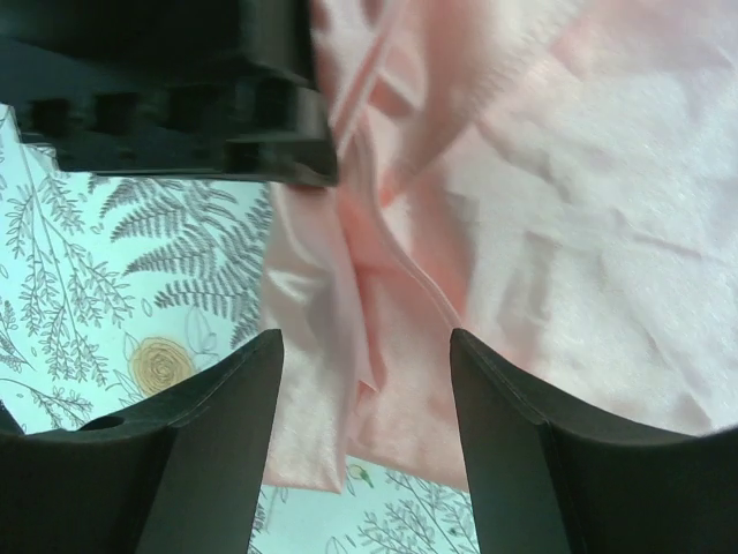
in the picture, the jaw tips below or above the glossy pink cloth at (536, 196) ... below
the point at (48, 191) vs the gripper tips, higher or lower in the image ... higher
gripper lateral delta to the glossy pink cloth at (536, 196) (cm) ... 6.7 to the right
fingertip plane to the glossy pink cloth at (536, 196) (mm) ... 60
